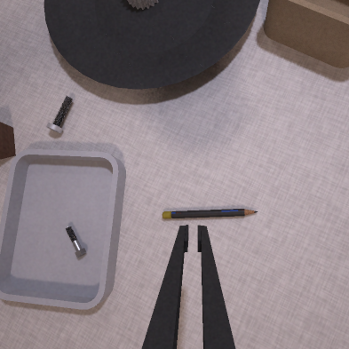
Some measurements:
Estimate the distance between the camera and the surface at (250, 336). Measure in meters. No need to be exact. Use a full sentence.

Along the camera's viewing axis, the surface at (250, 336) is 0.22 m out.

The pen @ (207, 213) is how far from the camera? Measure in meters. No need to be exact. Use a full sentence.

The z-distance from the camera to the pen @ (207, 213) is 0.24 m.

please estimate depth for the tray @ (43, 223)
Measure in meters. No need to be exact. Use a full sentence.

The depth of the tray @ (43, 223) is 0.28 m.

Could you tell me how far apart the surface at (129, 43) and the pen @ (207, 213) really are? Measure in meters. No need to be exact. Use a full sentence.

The distance separating the surface at (129, 43) and the pen @ (207, 213) is roughly 0.21 m.

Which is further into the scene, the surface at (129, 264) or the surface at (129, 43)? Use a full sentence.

Between the surface at (129, 264) and the surface at (129, 43), the object deeper in the scene is the surface at (129, 43).

